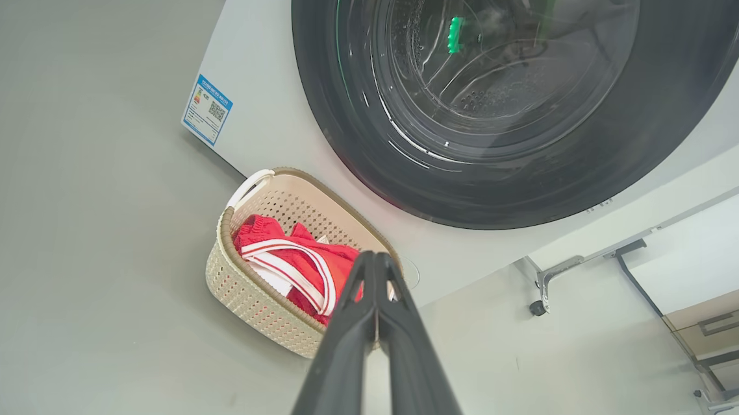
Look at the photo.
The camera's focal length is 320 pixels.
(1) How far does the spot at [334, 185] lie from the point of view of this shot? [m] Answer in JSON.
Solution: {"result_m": 0.542}
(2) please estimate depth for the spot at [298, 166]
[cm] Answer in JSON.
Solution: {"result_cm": 53.8}
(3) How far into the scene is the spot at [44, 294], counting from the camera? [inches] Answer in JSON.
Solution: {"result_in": 12.2}
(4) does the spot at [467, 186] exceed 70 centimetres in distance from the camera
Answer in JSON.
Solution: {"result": false}
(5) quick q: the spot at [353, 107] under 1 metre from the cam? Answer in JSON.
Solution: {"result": true}
